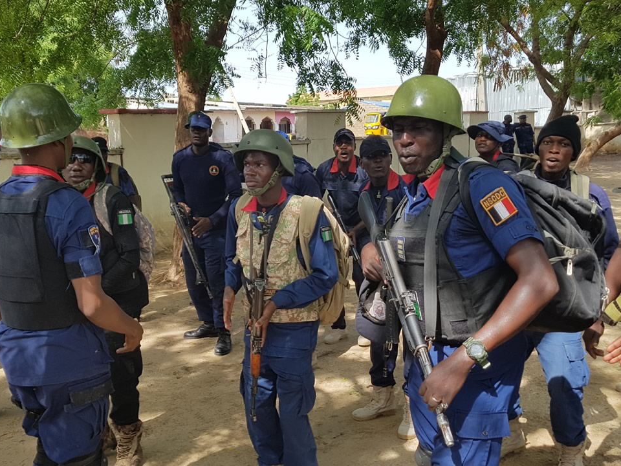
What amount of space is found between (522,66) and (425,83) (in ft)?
57.3

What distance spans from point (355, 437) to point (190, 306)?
371cm

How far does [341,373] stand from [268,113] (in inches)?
1183

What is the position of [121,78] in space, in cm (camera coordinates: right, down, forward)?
(-266, -217, 812)

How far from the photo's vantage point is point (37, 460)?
273 centimetres

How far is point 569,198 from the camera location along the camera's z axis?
2066 millimetres

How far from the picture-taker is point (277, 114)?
115 ft

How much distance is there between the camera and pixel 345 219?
5695mm

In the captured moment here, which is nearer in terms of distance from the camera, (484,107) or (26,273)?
(26,273)

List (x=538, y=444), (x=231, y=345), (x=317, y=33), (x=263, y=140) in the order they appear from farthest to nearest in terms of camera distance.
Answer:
(x=231, y=345) > (x=317, y=33) > (x=538, y=444) > (x=263, y=140)

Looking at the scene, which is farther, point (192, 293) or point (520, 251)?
point (192, 293)

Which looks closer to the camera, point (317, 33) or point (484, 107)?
point (317, 33)

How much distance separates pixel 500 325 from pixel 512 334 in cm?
5

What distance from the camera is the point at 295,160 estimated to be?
19.2ft

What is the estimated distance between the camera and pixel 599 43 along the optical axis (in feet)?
34.7

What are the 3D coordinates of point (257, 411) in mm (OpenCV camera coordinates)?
(-279, 949, 3041)

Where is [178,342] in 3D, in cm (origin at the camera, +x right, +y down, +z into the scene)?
(-137, 113, 597)

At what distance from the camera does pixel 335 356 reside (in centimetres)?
549

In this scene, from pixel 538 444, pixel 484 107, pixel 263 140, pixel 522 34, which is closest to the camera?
pixel 263 140

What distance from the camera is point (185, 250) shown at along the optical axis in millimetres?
5961

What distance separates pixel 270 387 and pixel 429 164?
1551 millimetres

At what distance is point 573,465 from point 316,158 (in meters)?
9.11

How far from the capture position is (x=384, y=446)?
151 inches
